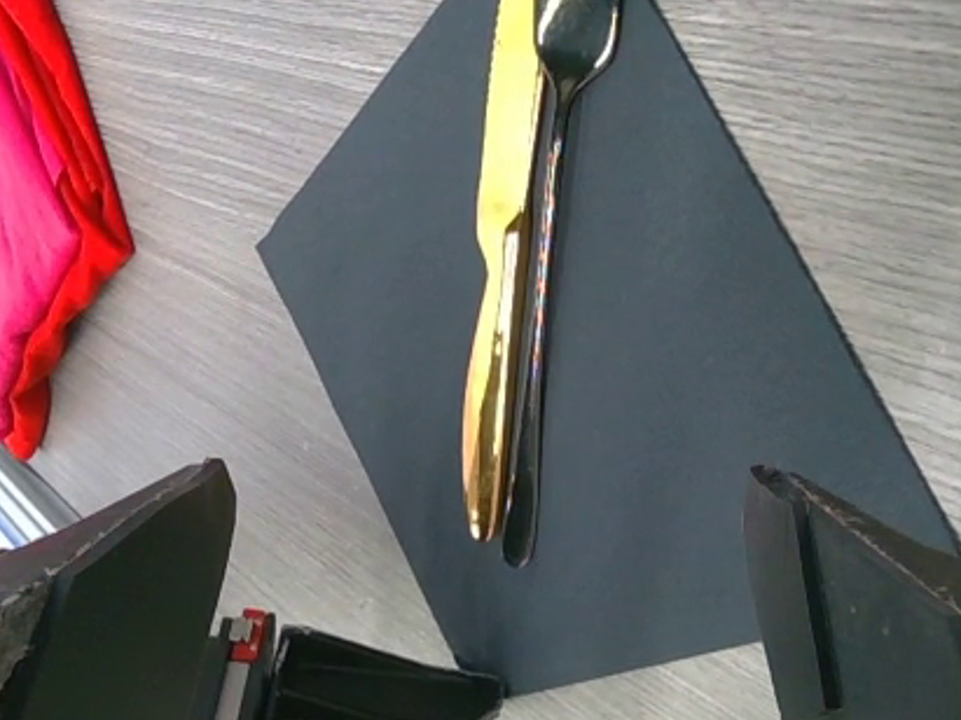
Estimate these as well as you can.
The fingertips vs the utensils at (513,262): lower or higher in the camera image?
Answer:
Lower.
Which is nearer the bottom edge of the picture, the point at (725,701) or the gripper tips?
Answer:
The point at (725,701).
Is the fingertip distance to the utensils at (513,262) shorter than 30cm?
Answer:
Yes.
